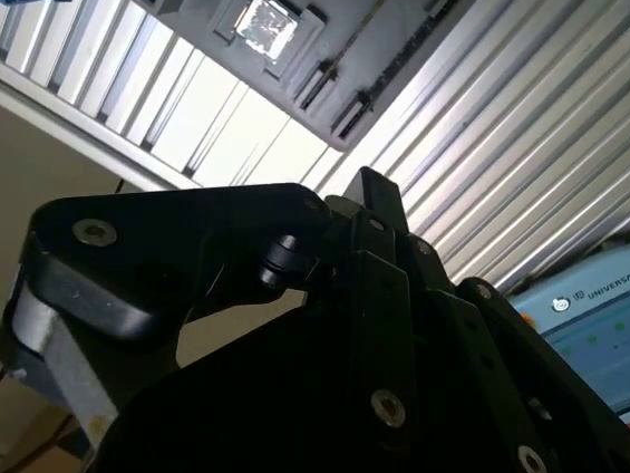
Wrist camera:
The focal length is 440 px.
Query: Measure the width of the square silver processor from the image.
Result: 3.5 cm
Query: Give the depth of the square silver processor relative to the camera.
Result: 30.3 cm
